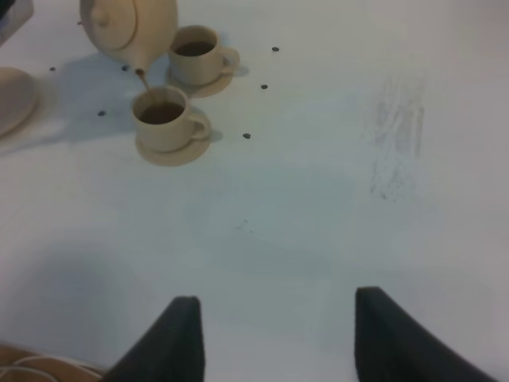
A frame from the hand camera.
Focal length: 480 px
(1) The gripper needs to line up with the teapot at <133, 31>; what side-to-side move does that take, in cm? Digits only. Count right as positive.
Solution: -9.8
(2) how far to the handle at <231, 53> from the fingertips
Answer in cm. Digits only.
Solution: 44.2
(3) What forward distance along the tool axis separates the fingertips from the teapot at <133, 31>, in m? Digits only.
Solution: 0.302
